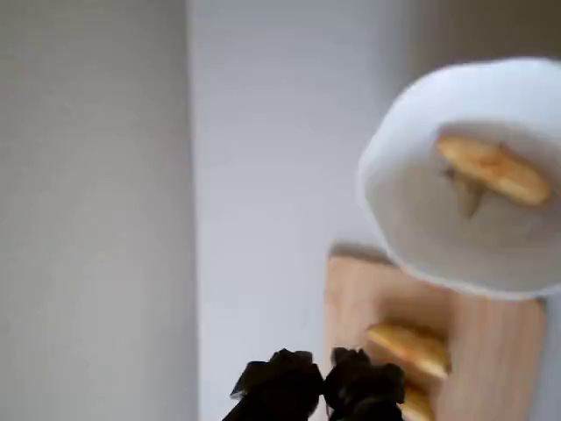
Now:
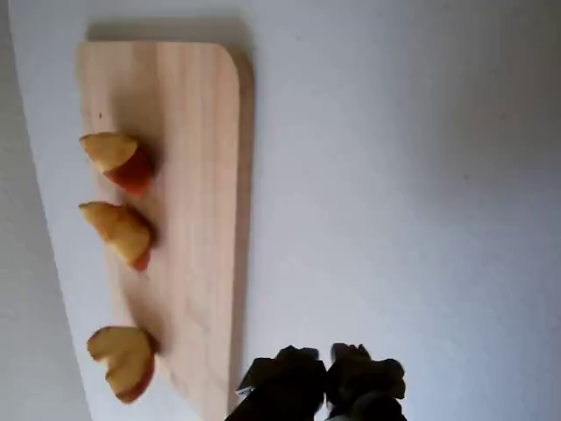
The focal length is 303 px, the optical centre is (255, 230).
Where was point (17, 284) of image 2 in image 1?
[171, 390]
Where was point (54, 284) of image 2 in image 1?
[197, 387]
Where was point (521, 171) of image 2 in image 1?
out of view
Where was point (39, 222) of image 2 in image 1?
[195, 329]
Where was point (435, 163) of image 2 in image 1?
out of view
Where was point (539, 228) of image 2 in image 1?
out of view
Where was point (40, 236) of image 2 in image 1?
[194, 342]
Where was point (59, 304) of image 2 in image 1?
[198, 407]
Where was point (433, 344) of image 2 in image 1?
out of view
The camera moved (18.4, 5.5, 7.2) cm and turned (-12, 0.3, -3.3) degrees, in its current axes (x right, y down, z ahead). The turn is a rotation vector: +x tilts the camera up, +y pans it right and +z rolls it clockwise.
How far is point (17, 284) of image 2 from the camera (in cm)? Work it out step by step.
In image 1: (171, 390)
Lens distortion: small
Corrected for the turn = (171, 390) rotated by (12, -0.3, 3.3) degrees = (169, 312)
Parallax in x = 169 - 17 = 152 px
Pixels from centre = 169 - 255 = -86 px
Depth = (focal length * move right - pixels from centre * move ahead) / parallax = (303 * 18.4 - (-86) * 7.2) / 152 = (5575.2 - (-619.2)) / 152 = 6194.4 / 152 = 40.8 cm
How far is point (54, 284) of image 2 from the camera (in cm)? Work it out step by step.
In image 1: (197, 387)
Lens distortion: small
Corrected for the turn = (197, 387) rotated by (12, -0.3, 3.3) degrees = (193, 310)
Parallax in x = 193 - 54 = 139 px
Pixels from centre = 193 - 255 = -62 px
Depth = (focal length * move right - pixels from centre * move ahead) / parallax = (303 * 18.4 - (-62) * 7.2) / 139 = (5575.2 - (-446.4)) / 139 = 6021.6 / 139 = 43.3 cm
